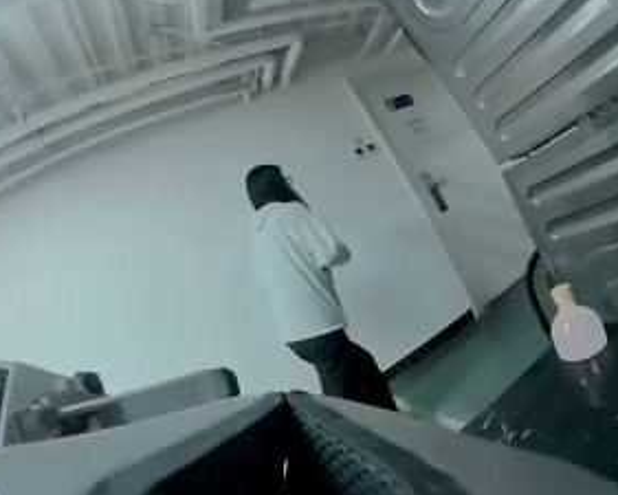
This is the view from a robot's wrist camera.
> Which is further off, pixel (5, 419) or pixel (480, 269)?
pixel (480, 269)
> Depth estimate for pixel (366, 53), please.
2.58 metres
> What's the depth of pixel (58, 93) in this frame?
1.64 metres
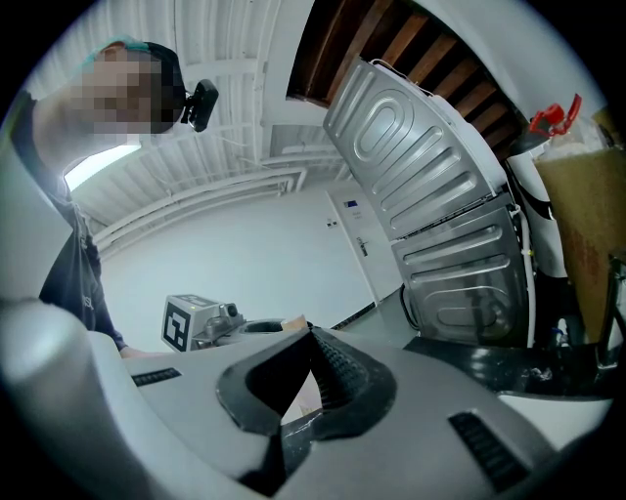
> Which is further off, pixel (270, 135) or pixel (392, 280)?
pixel (392, 280)
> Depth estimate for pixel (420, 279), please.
0.57 metres
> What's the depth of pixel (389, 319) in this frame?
2.14 metres
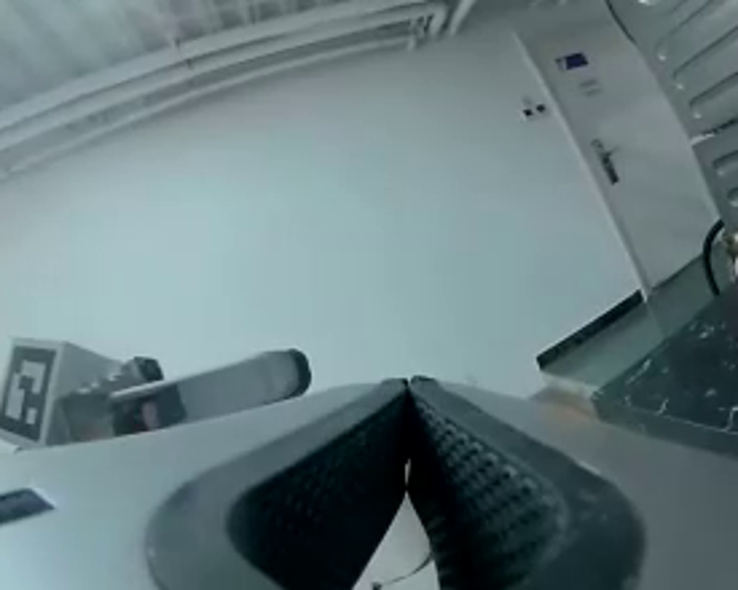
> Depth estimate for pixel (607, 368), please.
2.37 metres
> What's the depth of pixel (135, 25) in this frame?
1.66 metres
